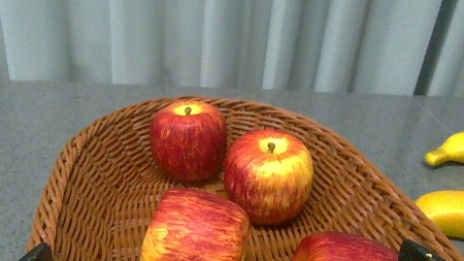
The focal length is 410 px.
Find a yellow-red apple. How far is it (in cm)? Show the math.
Position in the image: (269, 170)
Opposite edges: (268, 129), (268, 223)
Span in the image = 223 - 129 = 94 px
Real span: about 7.5 cm
Depth = focal length * real span / span in the image = 410 * 7.5 / 94 = 32.7 cm
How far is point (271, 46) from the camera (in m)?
0.634
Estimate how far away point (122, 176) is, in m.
0.377
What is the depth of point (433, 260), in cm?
8.9
